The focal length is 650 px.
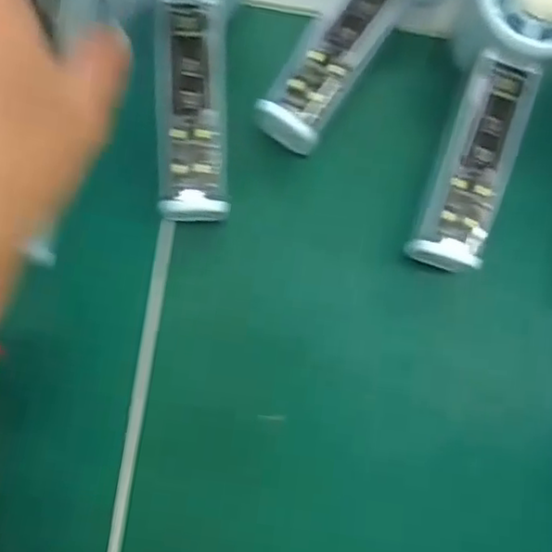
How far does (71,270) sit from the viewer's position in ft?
1.014

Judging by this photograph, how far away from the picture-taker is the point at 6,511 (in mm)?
289

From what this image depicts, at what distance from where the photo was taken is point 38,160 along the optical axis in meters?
0.191

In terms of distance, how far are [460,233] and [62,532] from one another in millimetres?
232

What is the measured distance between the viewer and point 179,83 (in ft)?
0.984

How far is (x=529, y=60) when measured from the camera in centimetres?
30.0

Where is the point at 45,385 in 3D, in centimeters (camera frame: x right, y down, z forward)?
(-10.8, 5.2, 30.2)

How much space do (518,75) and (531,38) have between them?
0.017 meters

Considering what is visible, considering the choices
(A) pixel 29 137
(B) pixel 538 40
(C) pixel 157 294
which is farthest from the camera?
(C) pixel 157 294

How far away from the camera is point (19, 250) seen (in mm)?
193

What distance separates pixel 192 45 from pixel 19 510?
227 millimetres

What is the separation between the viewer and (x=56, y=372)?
0.305m

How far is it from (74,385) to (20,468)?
4.4 centimetres

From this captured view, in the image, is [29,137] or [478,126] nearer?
[29,137]

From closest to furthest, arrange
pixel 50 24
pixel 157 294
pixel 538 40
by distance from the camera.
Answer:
pixel 50 24 → pixel 538 40 → pixel 157 294

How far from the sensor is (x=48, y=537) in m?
0.297

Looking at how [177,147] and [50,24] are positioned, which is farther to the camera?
[177,147]

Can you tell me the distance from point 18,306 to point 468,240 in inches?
8.20

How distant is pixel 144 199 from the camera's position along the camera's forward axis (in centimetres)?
32.2

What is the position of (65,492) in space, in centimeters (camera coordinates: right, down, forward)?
(-10.0, 10.3, 30.3)

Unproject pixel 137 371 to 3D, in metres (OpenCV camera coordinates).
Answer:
(-0.069, 0.048, 0.321)

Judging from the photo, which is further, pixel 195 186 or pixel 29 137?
pixel 195 186
